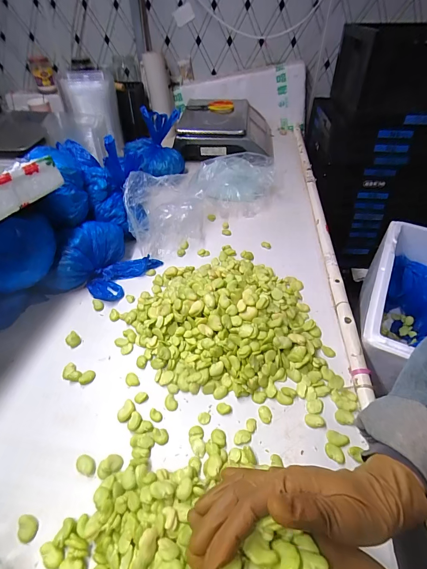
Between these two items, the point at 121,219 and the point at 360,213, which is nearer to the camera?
the point at 121,219

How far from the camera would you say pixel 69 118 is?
0.94 m

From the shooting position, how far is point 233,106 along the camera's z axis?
1108 mm

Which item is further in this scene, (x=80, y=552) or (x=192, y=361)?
(x=192, y=361)

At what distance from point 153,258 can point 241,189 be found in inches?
13.15

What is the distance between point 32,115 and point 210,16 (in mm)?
631

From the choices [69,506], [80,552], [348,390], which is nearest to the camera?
[80,552]

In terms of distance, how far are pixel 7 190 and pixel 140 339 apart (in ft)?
1.04

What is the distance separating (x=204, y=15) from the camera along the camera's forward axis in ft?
2.98

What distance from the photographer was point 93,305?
0.64 metres

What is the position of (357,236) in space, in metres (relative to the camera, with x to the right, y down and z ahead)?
(0.573, -0.192, 1.250)

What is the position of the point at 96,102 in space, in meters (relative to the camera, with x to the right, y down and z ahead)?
(-0.339, -0.528, 0.912)

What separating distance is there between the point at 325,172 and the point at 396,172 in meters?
0.24

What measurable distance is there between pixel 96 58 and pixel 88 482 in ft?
4.12

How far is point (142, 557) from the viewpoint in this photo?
0.34m

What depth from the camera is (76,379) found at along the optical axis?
530mm

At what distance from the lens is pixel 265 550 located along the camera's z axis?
229 millimetres

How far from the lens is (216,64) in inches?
42.52

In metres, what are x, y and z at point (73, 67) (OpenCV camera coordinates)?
(-0.470, -0.730, 1.060)

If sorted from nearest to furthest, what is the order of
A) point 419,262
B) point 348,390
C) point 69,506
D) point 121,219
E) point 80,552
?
point 80,552, point 69,506, point 348,390, point 121,219, point 419,262

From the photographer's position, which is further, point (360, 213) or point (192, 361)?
point (360, 213)

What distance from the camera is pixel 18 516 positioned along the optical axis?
15.94 inches

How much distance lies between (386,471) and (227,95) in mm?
1324
